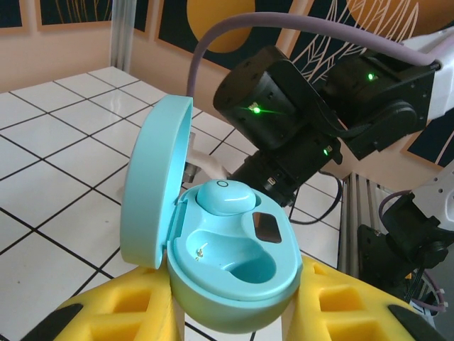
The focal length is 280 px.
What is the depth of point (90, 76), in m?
0.704
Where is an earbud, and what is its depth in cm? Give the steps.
Position in the image: (224, 198)
Edges: (196, 197), (255, 197)
Apparent span = 255 - 196 = 59 px
Physical span ≈ 2.0 cm
Depth = focal length · physical span / apparent span = 280 · 2.0 / 59 = 9.5 cm
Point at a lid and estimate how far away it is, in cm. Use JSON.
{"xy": [158, 158], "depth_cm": 7.0}
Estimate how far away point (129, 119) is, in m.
0.607
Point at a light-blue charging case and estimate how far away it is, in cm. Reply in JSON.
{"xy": [243, 288], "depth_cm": 6.9}
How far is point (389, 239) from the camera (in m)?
0.448
